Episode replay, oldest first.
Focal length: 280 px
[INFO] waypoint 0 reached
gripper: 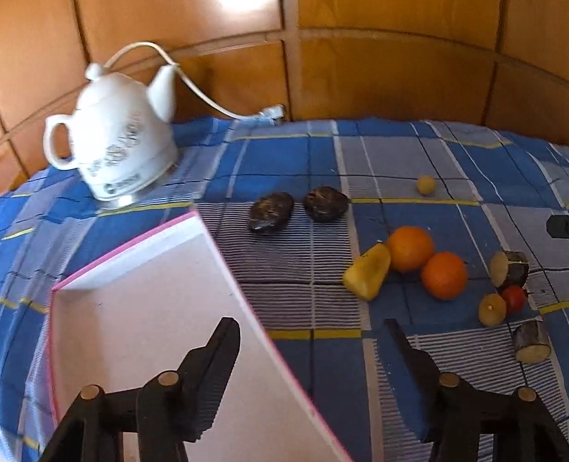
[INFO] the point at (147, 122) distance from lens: 31 cm
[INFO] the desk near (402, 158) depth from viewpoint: 35 cm
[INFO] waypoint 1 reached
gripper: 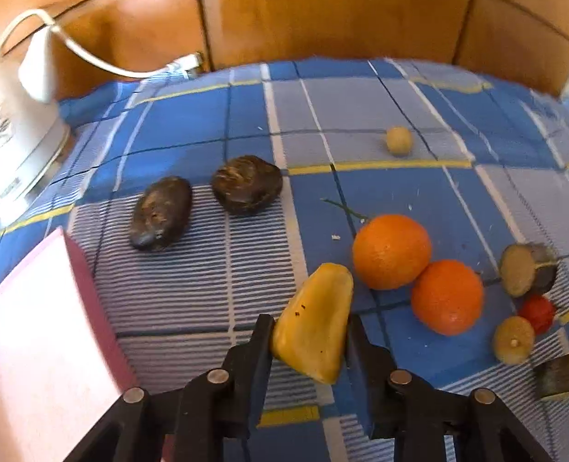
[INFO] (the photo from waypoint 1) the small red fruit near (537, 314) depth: 11 cm
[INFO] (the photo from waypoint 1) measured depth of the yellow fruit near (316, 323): 10 cm
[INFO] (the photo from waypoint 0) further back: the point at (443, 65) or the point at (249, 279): the point at (443, 65)
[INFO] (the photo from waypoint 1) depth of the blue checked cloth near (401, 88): 27 cm
